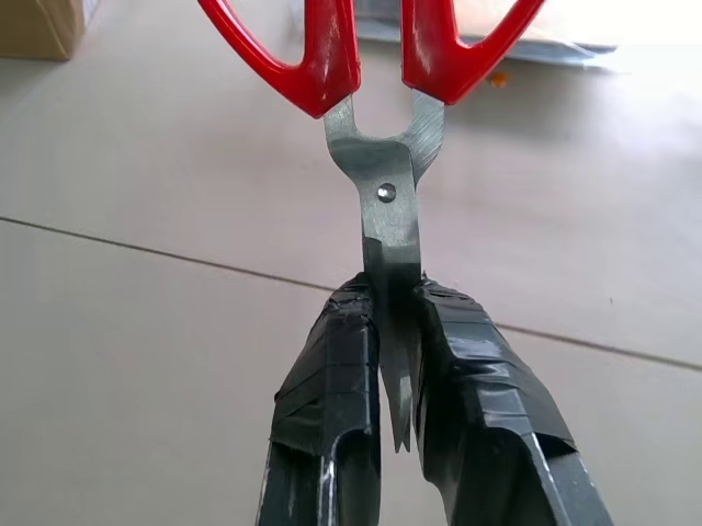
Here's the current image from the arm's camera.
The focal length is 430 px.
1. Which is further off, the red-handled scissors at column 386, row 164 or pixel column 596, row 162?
pixel column 596, row 162
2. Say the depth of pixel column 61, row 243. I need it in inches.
8.1 in
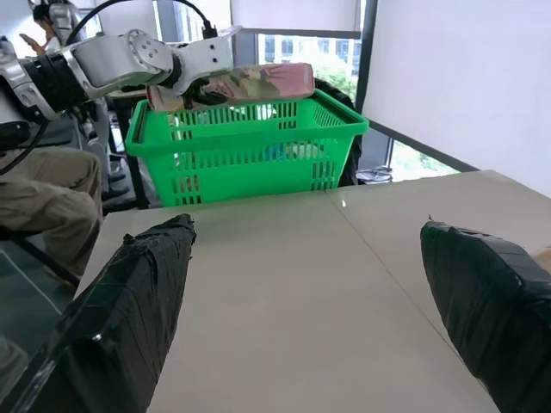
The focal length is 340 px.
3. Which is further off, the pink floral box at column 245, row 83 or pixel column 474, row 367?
the pink floral box at column 245, row 83
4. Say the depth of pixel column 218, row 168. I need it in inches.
22.8 in
